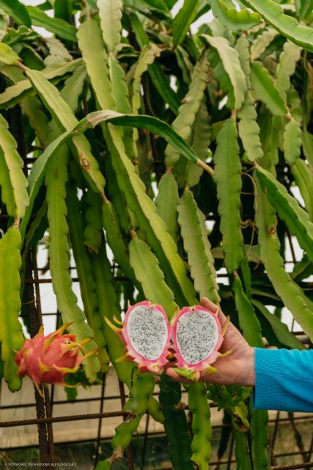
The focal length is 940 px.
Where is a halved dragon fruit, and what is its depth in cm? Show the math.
Pixel: (146, 336)
Edges: (140, 302), (152, 371)
Span in pixels = √((152 - 140)² + (371 - 302)²) = 70 px
True span ≈ 10.5 cm
Depth = focal length × true span / span in pixels = 940 × 10.5 / 70 = 141.0 cm
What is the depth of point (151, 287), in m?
1.647
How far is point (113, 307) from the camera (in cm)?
179.1
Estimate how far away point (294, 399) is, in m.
1.482
